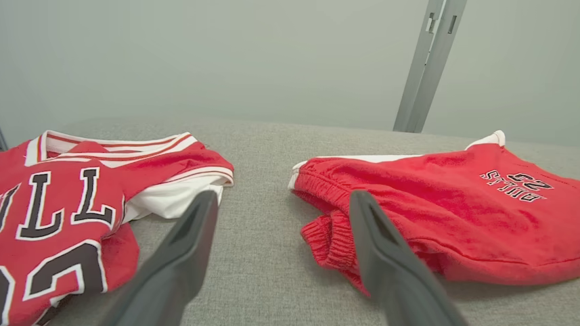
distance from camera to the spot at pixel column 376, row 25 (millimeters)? about 698 millimeters
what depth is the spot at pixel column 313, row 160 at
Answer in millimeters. about 282 millimeters
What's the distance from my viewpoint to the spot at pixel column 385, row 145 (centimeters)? about 43.9 centimeters
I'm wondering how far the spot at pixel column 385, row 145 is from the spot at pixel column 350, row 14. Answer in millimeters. about 370 millimeters
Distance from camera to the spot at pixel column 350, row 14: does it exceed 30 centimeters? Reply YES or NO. YES
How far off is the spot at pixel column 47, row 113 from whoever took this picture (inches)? about 29.8 inches
